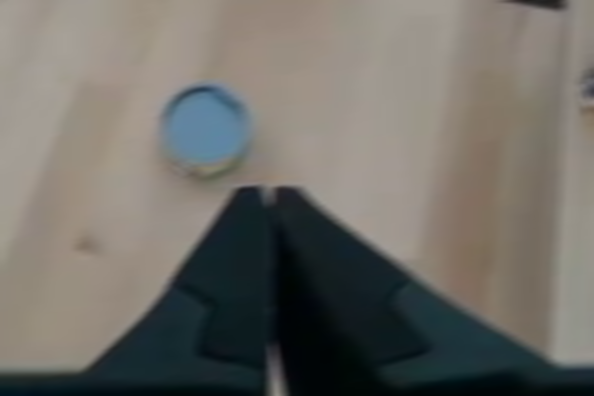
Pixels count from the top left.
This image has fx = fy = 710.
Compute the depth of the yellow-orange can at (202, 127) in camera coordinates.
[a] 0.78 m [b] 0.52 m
[b] 0.52 m
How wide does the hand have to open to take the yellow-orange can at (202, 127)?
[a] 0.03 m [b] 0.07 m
[b] 0.07 m
